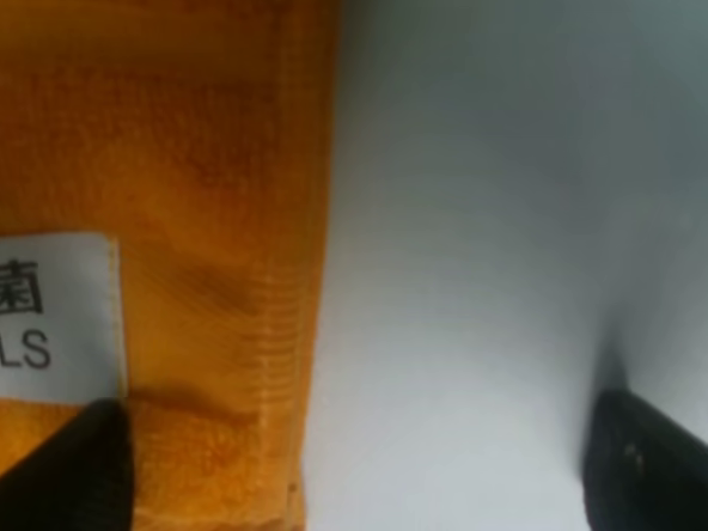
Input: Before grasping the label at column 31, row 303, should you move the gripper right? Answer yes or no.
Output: no
